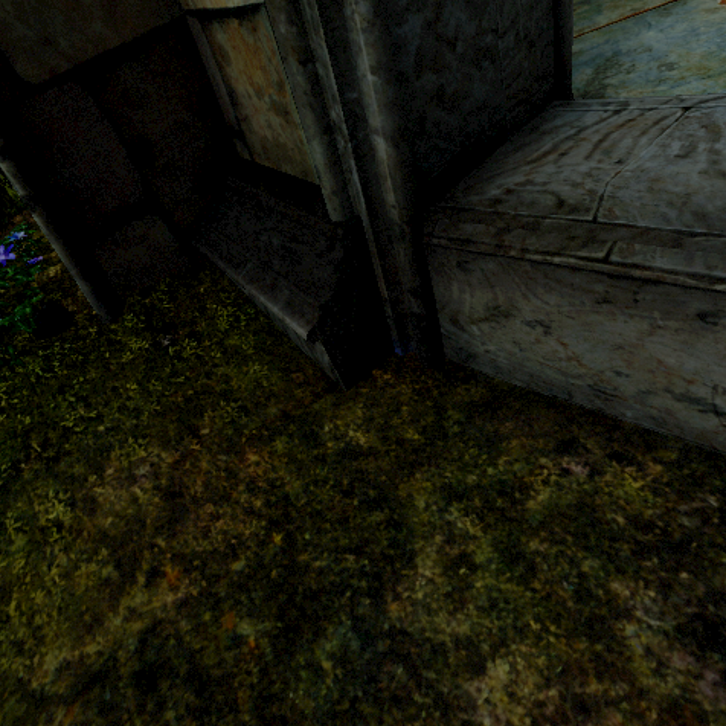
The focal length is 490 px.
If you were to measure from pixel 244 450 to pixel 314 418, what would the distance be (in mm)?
242

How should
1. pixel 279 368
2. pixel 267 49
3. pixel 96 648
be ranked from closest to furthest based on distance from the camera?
pixel 96 648 < pixel 267 49 < pixel 279 368

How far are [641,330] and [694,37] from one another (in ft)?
5.69

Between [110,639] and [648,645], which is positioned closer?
[648,645]

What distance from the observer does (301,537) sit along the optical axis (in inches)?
51.4

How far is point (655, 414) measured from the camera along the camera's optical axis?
1.28 meters

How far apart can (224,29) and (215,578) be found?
159 cm

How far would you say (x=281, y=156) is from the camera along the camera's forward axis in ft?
5.32

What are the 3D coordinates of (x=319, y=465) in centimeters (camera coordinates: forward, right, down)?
(145, -14, 30)

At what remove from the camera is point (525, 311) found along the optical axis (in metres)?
1.28

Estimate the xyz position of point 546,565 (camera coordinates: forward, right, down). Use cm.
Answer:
(117, 41, 45)

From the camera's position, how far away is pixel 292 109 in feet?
4.55

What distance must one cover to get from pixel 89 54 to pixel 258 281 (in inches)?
36.1

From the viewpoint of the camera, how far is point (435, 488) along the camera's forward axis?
4.42 feet

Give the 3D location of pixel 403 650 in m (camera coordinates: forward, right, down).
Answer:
(1.09, 0.08, 0.62)

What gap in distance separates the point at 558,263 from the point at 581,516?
60cm

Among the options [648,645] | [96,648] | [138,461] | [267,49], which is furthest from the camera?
[138,461]

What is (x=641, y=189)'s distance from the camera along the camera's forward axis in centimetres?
113

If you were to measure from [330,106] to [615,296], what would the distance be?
2.52 ft

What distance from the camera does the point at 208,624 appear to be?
1.19 metres

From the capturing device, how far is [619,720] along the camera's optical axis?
3.15ft

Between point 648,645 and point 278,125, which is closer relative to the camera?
point 648,645

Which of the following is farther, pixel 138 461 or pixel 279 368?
pixel 279 368
